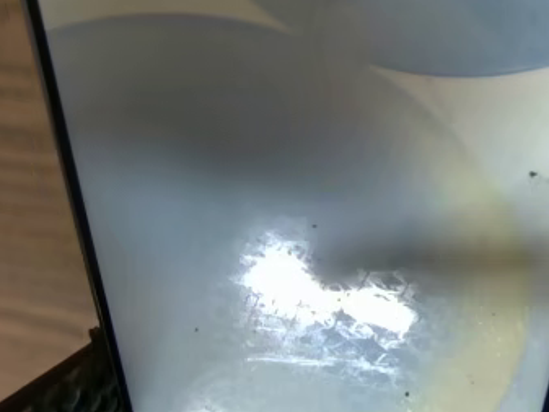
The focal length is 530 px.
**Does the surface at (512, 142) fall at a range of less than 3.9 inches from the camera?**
Yes.

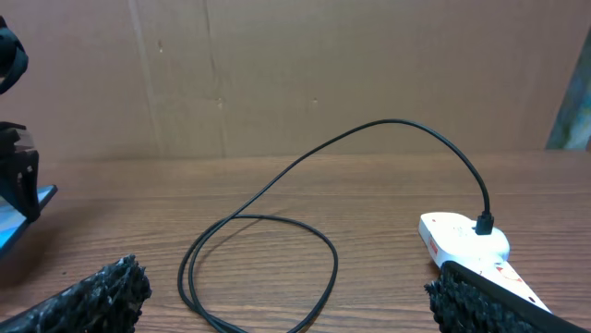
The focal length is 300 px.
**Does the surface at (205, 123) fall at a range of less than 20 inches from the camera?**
No.

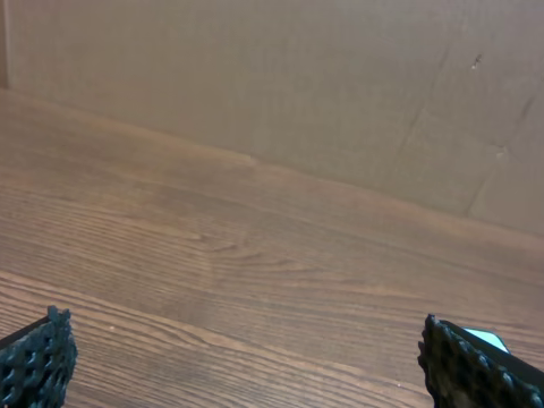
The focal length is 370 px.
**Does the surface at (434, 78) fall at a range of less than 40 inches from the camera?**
Yes.

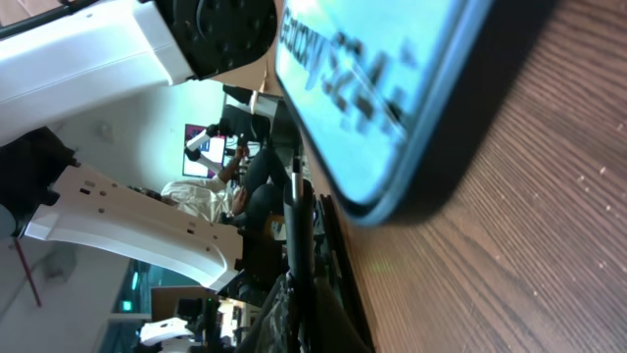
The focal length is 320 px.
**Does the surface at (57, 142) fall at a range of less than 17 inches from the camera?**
Yes.

